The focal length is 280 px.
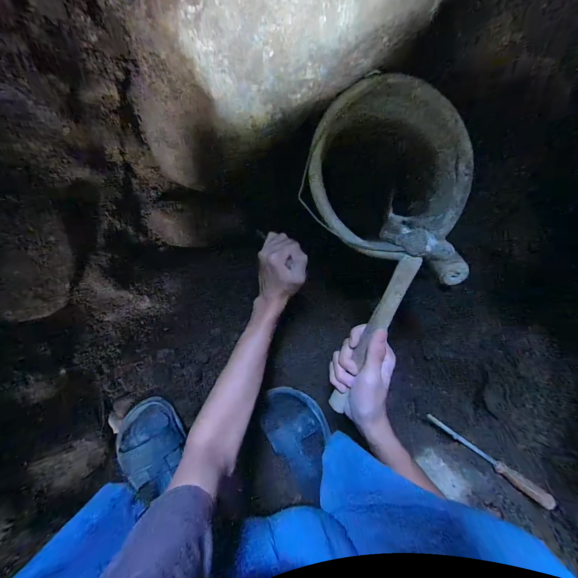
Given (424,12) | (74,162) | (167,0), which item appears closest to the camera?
(424,12)

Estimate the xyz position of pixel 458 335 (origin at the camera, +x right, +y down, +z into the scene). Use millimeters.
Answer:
(305, 84, 499)

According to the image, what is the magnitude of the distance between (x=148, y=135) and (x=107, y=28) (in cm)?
12.8

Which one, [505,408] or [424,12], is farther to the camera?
[505,408]

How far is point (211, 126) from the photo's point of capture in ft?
1.328

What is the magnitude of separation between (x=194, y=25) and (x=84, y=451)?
626 millimetres

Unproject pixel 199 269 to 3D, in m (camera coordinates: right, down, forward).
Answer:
(-0.171, -0.038, 0.531)

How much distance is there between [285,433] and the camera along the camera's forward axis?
49.8 cm

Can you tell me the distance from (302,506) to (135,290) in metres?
0.457

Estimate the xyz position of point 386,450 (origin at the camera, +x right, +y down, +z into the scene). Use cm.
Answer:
(11.6, 19.3, 33.1)

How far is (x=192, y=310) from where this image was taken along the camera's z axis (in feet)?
1.727

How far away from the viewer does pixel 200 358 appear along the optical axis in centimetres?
51.8

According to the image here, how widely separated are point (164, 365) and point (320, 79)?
49.6cm

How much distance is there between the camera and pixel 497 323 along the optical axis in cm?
44.0

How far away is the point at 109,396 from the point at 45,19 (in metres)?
0.513

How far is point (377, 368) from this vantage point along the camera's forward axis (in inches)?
12.82

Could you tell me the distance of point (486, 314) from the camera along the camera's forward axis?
456mm

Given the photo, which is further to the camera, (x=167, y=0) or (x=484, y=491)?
(x=484, y=491)

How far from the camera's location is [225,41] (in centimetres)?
32.4

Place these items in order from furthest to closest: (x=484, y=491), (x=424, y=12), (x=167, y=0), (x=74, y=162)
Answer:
(x=484, y=491) > (x=74, y=162) > (x=167, y=0) > (x=424, y=12)

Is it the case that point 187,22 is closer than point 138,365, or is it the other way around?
point 187,22

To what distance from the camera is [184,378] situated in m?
0.505

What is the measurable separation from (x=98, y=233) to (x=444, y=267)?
0.510m
